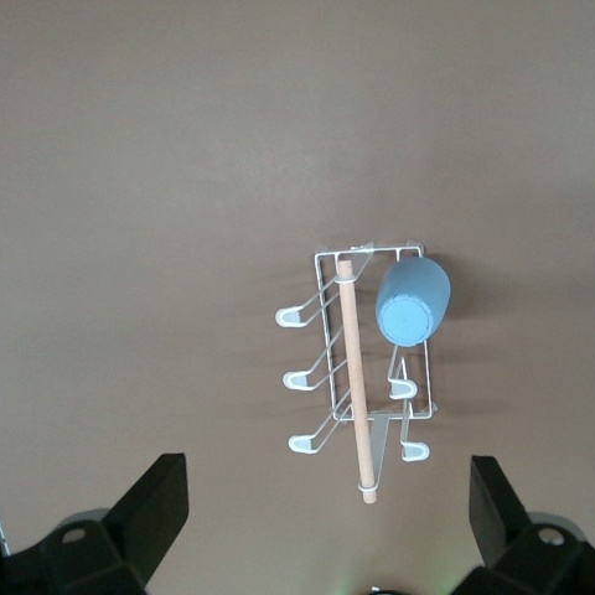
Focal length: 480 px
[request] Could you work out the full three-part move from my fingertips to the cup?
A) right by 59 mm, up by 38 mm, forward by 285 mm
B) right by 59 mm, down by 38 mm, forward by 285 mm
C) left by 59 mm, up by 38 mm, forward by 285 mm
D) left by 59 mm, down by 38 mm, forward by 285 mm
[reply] A) right by 59 mm, up by 38 mm, forward by 285 mm
